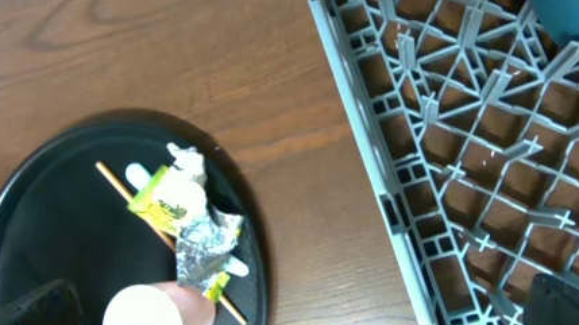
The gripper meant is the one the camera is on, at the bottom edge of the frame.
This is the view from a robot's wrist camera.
How far must the arm move sideways so the gripper is aligned with the thin stick seen at [104, 169]? left: 22.2 cm
How deep is the thin stick seen at [104, 169] relative to the fingertips, in the gripper's pointing direction? roughly 35.9 cm
